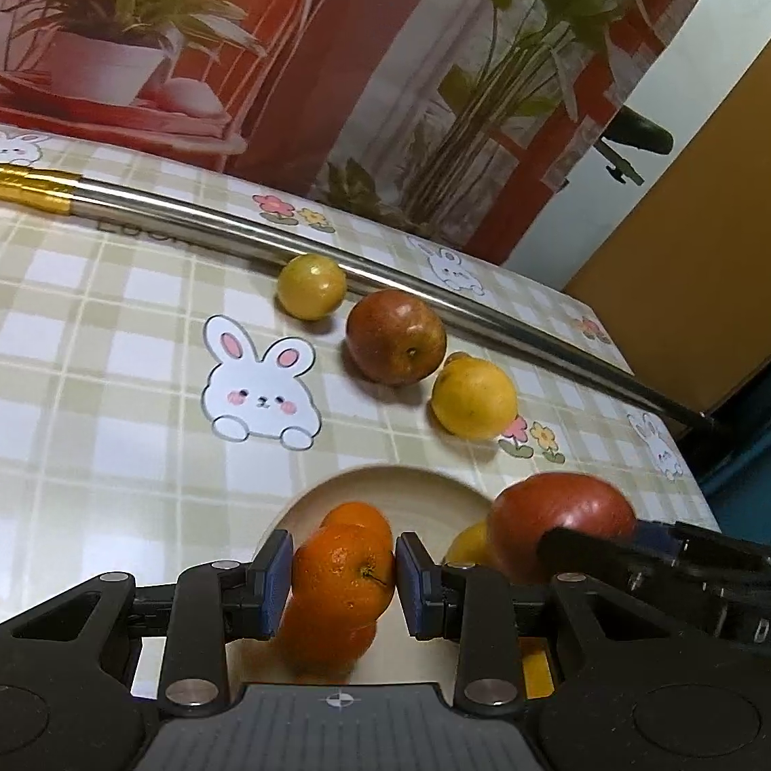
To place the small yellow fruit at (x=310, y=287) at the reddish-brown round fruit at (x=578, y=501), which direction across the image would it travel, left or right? Right
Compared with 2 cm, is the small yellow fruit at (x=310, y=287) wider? Yes
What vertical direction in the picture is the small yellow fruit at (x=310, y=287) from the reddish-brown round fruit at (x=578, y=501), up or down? Up
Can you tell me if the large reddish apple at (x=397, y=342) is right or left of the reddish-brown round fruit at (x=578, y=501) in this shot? Left
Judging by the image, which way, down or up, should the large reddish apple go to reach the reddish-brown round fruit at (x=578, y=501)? Down
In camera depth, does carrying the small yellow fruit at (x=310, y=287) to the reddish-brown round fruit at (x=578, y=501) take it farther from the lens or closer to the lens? Closer
